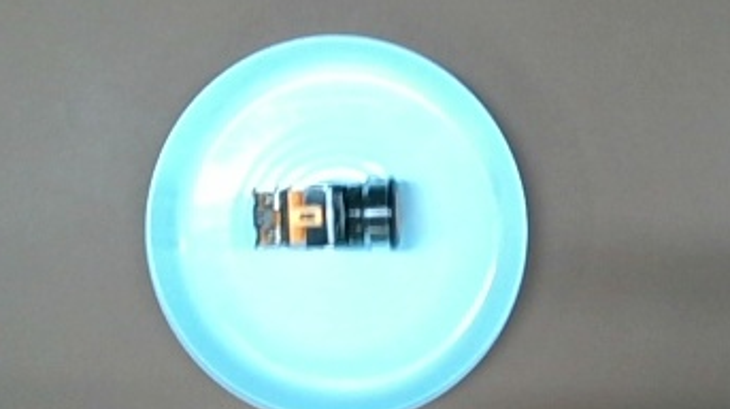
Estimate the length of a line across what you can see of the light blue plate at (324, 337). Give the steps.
Actual size ≈ 18.5 cm
Edges: (145, 231), (526, 231)
Apparent size = 526 - 145 = 381 px
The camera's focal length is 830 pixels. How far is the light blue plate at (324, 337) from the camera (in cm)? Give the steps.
Depth = focal length × actual size / apparent size = 830 × 18.5 / 381 = 40.3 cm
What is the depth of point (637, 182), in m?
0.399
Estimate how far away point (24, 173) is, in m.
0.423
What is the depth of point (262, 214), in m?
0.382
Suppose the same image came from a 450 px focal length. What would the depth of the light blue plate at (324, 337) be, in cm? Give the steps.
Depth = focal length × actual size / apparent size = 450 × 18.5 / 381 = 21.9 cm
